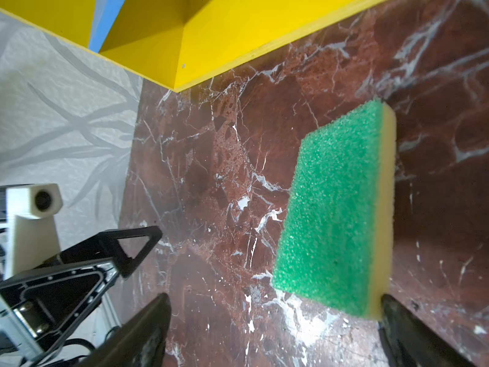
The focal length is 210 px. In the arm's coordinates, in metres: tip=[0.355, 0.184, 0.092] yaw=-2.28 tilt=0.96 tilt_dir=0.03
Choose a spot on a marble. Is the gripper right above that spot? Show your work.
Marble: pixel (467, 65)
Going straight down, the gripper lands at: (307, 290)
Offset right in the picture: about 0.079 m
Offset up in the picture: about 0.124 m
Picture right, in the arm's axes = (cos(yaw), sin(yaw)) = (cos(-2.28), sin(-2.28)) = (-0.651, -0.759)
Picture up, in the arm's axes = (-sin(yaw), cos(yaw)) = (0.759, -0.651)
Move = offset right * picture right + offset up * picture up = 0.079 * (-0.651, -0.759) + 0.124 * (0.759, -0.651) = (0.043, -0.141) m
Target = tip + move = (0.355, 0.184) + (0.043, -0.141) = (0.398, 0.043) m
Distance to move = sqrt(0.043^2 + (-0.141)^2) = 0.147 m
Lined up (within 0.02 m)? 0.147 >= 0.02, so no
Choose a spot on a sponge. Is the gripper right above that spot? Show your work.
Sponge: pixel (332, 265)
Going straight down, the gripper lands at: (307, 290)
Offset right in the picture: about 0.017 m
Offset up in the picture: about 0.014 m
Picture right, in the arm's axes = (cos(yaw), sin(yaw)) = (cos(-2.28), sin(-2.28)) = (-0.651, -0.759)
Picture up, in the arm's axes = (-sin(yaw), cos(yaw)) = (0.759, -0.651)
Move = offset right * picture right + offset up * picture up = 0.017 * (-0.651, -0.759) + 0.014 * (0.759, -0.651) = (0.000, -0.022) m
Target = tip + move = (0.355, 0.184) + (0.000, -0.022) = (0.355, 0.162) m
Distance to move = sqrt(0.000^2 + (-0.022)^2) = 0.022 m
Lined up (within 0.02 m)? 0.022 >= 0.02, so no
